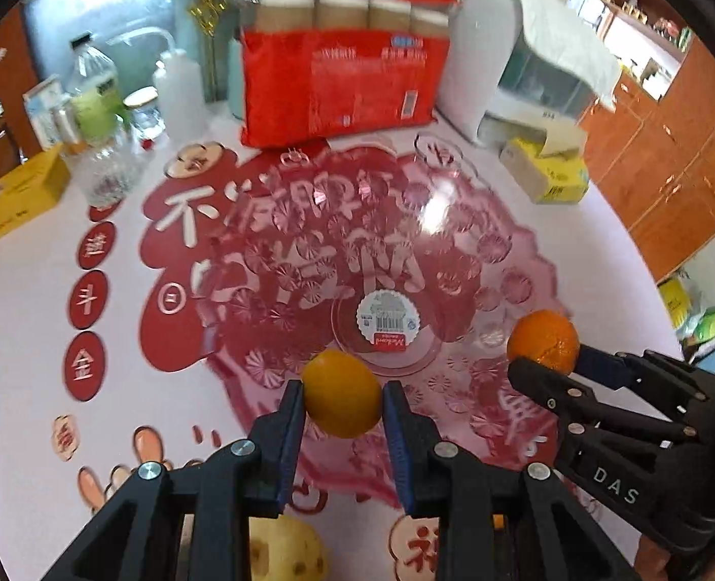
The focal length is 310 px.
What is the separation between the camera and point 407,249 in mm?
296

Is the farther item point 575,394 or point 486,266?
point 486,266

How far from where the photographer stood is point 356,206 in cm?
27.5

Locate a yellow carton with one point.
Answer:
(21, 195)

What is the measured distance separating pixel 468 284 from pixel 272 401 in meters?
0.202

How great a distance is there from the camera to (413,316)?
0.262m

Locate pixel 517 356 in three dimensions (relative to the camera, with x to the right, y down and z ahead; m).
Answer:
(0.088, 0.034, 0.151)

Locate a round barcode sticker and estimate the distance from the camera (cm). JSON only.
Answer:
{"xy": [386, 317], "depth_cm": 25.6}

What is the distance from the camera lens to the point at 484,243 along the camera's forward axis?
10.70 inches

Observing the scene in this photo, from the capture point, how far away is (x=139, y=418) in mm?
181

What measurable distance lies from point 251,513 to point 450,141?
496 mm

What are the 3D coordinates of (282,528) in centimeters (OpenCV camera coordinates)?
(-4.1, 13.4, 13.5)

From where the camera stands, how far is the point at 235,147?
0.341 m

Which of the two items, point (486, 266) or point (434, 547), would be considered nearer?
point (434, 547)

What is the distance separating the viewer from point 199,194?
29.5 cm

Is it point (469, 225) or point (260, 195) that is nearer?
point (260, 195)

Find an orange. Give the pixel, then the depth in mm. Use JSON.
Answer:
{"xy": [542, 341], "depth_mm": 144}

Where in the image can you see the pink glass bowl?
[447,232]

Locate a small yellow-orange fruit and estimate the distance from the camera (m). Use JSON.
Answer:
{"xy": [343, 393], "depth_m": 0.108}

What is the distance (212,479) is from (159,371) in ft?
0.627

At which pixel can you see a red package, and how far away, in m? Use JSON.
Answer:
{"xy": [341, 84], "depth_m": 0.303}

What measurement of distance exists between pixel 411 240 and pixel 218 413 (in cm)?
22.7

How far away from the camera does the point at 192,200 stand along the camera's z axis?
289mm
